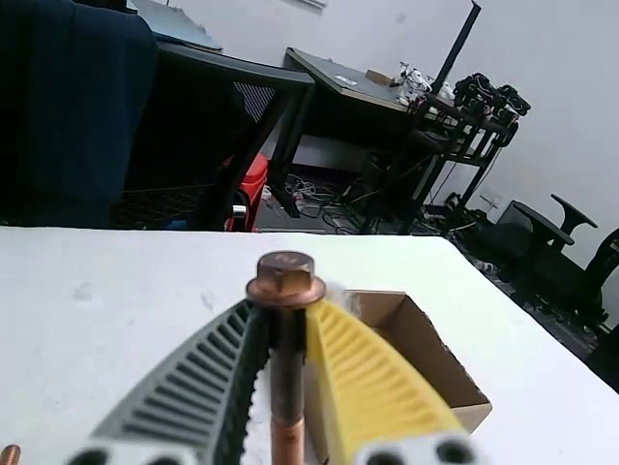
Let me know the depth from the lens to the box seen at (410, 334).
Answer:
Around 428 millimeters.
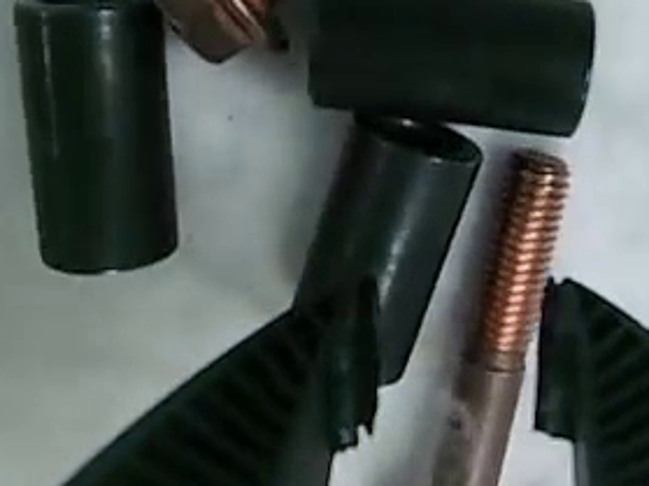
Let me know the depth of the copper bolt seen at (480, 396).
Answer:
Around 156 millimeters.
